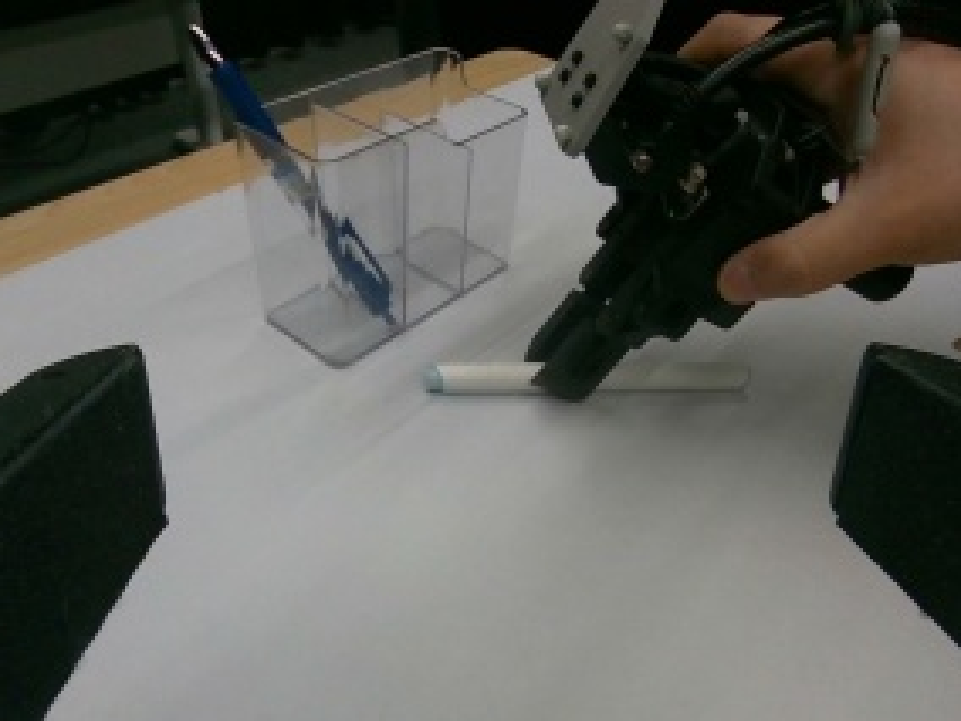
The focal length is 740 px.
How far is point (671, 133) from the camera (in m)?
0.237
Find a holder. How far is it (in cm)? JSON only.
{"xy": [380, 191], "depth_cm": 29.9}
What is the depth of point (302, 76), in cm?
232.2
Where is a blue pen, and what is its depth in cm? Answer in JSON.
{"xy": [350, 252], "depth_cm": 30.7}
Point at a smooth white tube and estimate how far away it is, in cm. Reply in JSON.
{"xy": [455, 380], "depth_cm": 32.5}
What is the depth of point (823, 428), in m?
0.321
